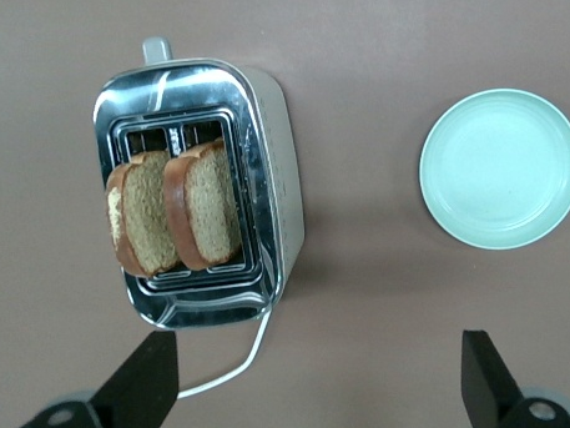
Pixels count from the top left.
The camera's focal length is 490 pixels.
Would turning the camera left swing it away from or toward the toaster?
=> Toward.
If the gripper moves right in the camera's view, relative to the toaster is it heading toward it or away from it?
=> Away from it.
